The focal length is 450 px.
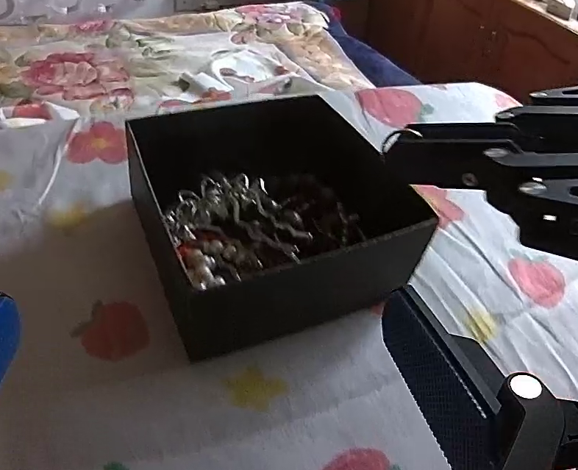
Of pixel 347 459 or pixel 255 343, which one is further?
pixel 255 343

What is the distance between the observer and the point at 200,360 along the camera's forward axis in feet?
0.67

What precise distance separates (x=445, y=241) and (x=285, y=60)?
0.93 m

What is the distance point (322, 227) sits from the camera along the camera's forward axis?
0.855 feet

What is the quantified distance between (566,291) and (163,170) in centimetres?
28.2

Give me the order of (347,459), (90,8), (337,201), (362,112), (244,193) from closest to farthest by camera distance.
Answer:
(347,459) → (244,193) → (337,201) → (362,112) → (90,8)

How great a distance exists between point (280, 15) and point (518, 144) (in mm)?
1280

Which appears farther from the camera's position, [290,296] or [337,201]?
[337,201]

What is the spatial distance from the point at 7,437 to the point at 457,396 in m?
0.18

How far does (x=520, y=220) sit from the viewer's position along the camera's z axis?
12.4 centimetres

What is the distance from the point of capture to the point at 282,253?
0.772 feet

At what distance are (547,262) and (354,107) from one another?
0.717ft

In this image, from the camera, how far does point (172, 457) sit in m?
0.17

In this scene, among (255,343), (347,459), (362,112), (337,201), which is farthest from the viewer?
(362,112)

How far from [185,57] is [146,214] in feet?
3.06

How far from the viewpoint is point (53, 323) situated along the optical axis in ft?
0.66

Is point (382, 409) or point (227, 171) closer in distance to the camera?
point (382, 409)

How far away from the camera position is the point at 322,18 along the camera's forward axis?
1.28 meters

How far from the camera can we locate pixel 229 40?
115.4 cm

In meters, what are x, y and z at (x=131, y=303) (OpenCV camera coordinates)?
(-0.079, 0.036, 0.219)

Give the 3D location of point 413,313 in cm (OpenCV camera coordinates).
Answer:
(3.0, 1.9, 10.5)

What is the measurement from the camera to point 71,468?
6.05 inches

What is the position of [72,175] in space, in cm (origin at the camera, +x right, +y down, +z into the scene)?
(-14.5, -3.8, 27.8)
